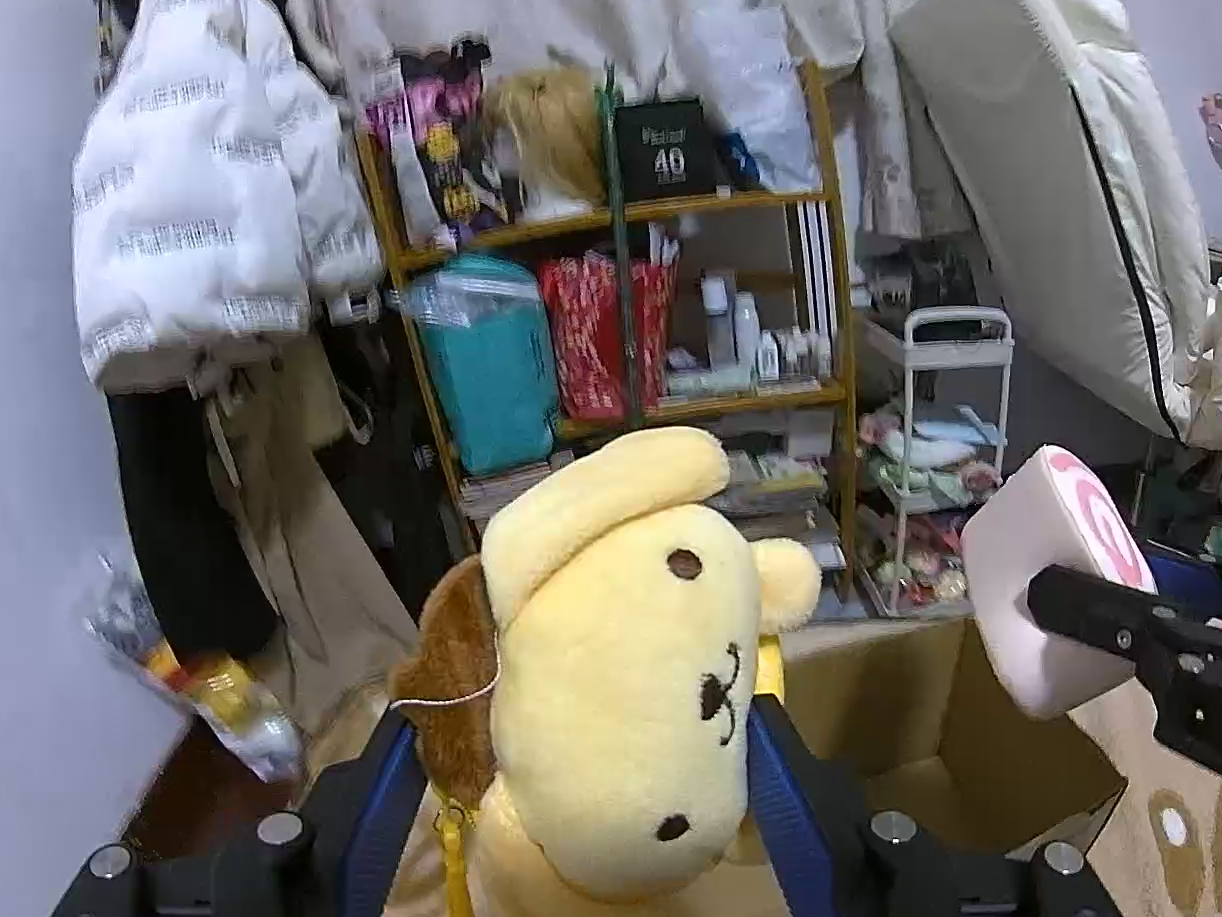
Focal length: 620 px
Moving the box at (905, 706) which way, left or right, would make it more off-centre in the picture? Right.
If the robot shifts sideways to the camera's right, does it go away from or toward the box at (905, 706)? Toward.
